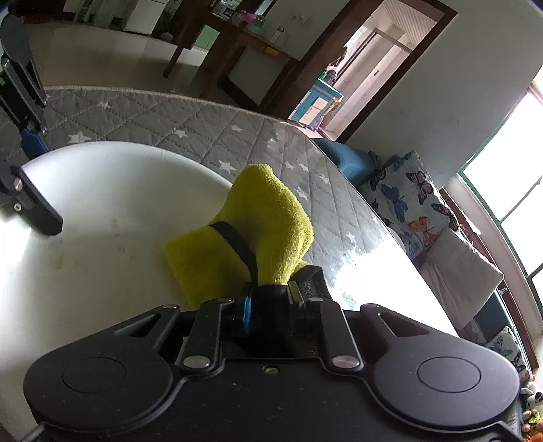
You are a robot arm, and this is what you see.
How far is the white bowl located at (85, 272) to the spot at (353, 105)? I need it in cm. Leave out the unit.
431.0

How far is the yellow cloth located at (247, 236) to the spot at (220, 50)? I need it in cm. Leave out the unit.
311.9

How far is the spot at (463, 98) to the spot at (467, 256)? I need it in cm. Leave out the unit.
110.7

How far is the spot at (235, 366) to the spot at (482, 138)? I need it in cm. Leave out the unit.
201.4

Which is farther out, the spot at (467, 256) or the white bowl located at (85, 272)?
spot at (467, 256)

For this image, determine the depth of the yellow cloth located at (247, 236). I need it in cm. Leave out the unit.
14.8

